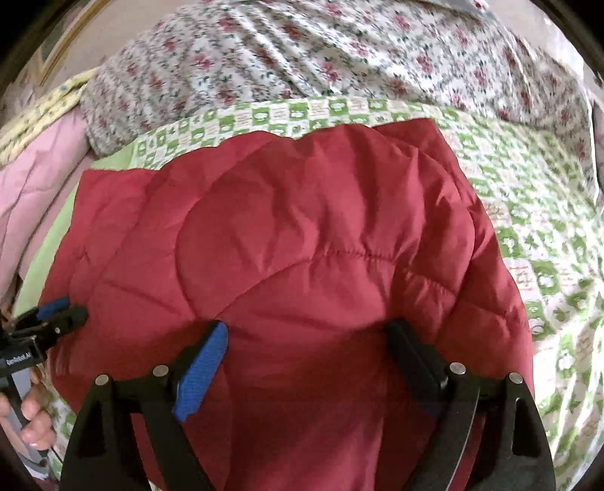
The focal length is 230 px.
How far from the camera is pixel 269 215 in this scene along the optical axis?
0.425 ft

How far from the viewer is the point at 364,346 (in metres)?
0.10

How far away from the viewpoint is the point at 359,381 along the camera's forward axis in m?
0.09

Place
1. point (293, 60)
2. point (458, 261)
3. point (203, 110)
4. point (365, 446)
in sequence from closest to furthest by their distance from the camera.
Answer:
1. point (365, 446)
2. point (458, 261)
3. point (293, 60)
4. point (203, 110)

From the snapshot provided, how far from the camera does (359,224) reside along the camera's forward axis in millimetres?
119

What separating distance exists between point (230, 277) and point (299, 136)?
36.5 centimetres

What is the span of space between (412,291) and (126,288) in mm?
179

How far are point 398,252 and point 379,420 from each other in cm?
8.2

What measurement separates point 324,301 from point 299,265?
23 mm

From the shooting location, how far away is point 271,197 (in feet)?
0.44

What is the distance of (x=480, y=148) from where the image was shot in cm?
29.5

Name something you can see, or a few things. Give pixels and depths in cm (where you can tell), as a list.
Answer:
- red quilted padded jacket (302, 227): 12.3 cm
- pink blanket (34, 189)
- floral quilt (302, 57)
- green-and-white checked sheet (529, 227)

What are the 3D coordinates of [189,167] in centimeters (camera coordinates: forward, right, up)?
(17.3, -10.2, 8.0)

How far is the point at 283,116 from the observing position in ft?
1.35

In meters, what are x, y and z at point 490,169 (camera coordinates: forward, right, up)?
(0.262, 0.293, 0.142)

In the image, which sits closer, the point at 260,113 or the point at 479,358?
the point at 479,358

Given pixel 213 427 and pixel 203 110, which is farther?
pixel 203 110

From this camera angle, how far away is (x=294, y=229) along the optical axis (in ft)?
0.40
